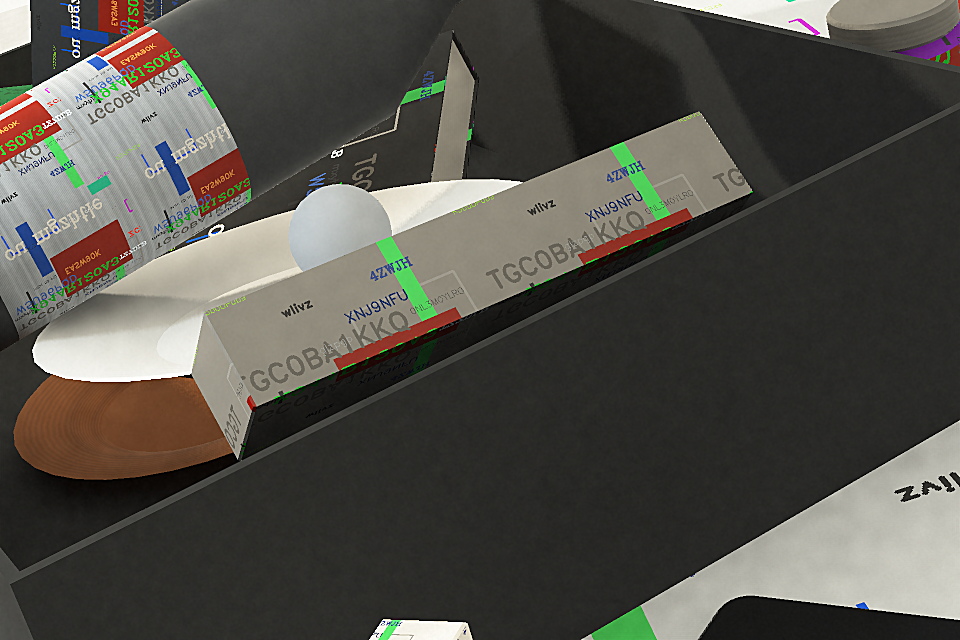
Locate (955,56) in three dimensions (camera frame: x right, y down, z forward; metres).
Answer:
(0.215, -0.119, 0.882)

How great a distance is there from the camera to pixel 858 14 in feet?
2.922

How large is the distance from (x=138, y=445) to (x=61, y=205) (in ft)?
0.479

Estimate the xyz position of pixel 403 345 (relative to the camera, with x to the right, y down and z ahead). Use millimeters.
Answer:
(-25, 8, 646)

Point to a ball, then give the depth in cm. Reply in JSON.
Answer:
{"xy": [335, 224], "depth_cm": 78.7}

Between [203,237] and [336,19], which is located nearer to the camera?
[336,19]

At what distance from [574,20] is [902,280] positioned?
31.4 centimetres

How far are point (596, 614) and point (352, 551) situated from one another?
104 millimetres

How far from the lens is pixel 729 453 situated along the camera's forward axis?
0.691m

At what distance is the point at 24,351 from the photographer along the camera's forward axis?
1.032 m

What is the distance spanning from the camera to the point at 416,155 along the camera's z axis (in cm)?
90.9

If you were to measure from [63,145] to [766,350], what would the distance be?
0.983 feet

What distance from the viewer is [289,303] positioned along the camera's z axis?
641mm

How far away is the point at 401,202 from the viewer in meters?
0.882

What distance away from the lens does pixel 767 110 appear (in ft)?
2.811

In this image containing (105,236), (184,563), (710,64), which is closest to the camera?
(184,563)

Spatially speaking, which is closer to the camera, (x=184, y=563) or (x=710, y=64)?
(x=184, y=563)

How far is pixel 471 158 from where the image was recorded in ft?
3.678
